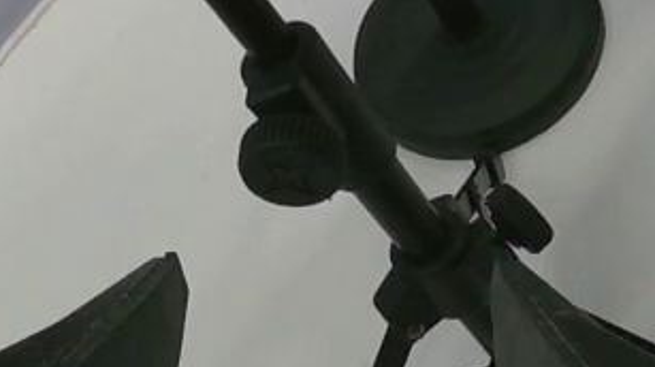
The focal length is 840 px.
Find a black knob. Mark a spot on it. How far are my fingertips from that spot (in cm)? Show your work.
Where the fingertips would meet: at (336, 284), depth ≈ 14.9 cm
Black knob: at (293, 156), depth ≈ 16.9 cm
Forward = object depth - fingertip depth = 16.9 - 14.9 = 2.0 cm
Right of the fingertips ≈ -1.0 cm
Down from the fingertips ≈ -2.3 cm
Total distance = sqrt(forward^2 + right^2 + down^2) = sqrt(2.0^2 + (-1.0)^2 + (-2.3)^2) = 3.2 cm
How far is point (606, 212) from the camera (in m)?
0.325
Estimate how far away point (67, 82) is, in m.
0.496
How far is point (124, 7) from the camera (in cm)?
50.7
